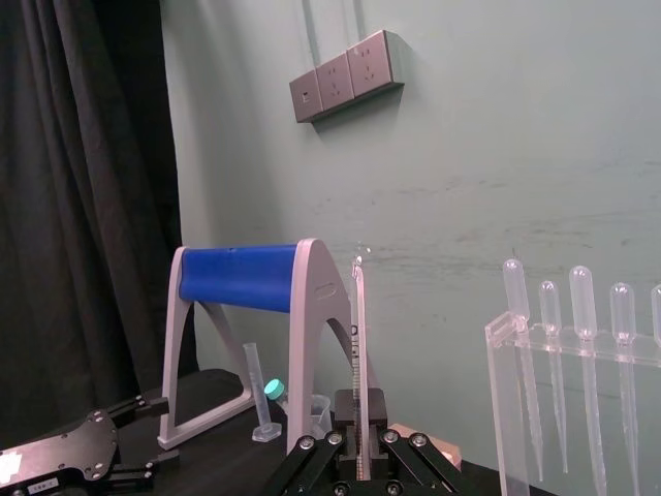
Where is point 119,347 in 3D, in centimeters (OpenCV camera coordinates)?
(-52.6, 22.8, 98.8)

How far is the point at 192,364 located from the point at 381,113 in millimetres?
995

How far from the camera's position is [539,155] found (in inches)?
22.81

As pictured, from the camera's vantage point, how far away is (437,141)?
69.1cm

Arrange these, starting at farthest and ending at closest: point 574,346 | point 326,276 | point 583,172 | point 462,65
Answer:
point 462,65 > point 583,172 > point 326,276 > point 574,346

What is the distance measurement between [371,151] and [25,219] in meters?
0.879

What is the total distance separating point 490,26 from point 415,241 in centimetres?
36.3

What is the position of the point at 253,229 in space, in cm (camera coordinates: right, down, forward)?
(-23.0, -7.0, 115.6)

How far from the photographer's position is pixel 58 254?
1.014 meters

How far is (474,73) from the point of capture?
2.039 feet

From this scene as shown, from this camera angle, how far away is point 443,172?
0.694 m

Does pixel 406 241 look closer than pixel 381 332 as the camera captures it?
Yes

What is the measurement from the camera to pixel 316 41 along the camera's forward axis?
2.743 feet

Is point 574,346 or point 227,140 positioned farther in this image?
point 227,140

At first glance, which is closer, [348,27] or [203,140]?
[348,27]

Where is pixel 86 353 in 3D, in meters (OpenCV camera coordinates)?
(-0.635, 0.254, 1.032)

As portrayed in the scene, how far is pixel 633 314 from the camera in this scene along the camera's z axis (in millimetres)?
274

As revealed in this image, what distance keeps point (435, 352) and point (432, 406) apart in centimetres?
11.9

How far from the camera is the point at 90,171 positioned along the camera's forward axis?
2.892 feet

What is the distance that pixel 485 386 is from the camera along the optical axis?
714 mm

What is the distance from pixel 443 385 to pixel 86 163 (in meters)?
0.903

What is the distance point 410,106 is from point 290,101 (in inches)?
13.14

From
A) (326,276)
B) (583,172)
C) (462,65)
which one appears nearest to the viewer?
(326,276)
